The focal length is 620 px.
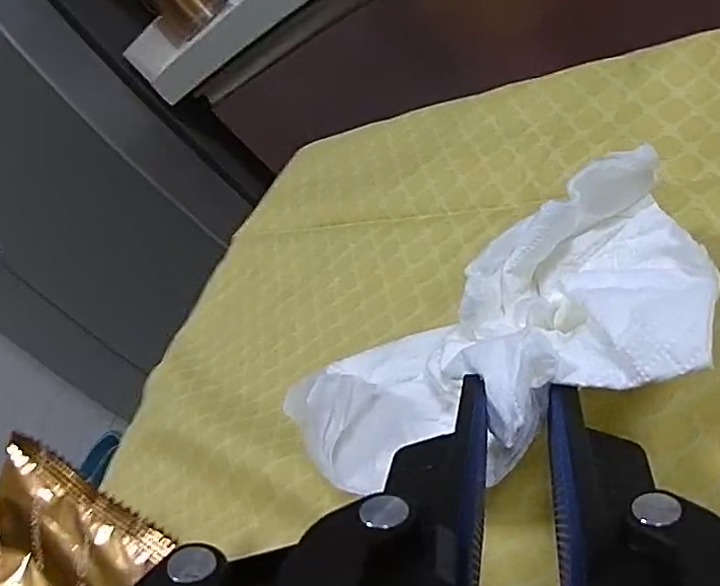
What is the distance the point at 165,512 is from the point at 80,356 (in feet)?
3.539

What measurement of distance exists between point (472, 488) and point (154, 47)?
689 millimetres

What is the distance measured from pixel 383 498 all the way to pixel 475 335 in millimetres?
60

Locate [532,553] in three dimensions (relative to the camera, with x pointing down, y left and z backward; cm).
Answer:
(6.2, -3.7, -13.4)

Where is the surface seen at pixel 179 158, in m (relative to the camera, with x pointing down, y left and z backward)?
(-0.149, 0.215, -0.693)

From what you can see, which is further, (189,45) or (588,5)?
(189,45)

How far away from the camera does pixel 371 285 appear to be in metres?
0.243

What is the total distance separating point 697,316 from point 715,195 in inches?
2.52

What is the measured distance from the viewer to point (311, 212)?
0.321 metres

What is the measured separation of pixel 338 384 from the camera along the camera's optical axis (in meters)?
0.144

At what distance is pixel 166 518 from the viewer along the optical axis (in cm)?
25.4

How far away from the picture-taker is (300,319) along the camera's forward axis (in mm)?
267

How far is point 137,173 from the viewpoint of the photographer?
0.653m

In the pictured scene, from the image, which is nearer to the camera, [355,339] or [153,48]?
[355,339]

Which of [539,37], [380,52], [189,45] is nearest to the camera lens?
[539,37]

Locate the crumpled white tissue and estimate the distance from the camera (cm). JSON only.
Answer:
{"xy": [579, 310], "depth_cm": 12.0}

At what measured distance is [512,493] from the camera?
147 mm

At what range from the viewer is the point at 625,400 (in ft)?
0.455
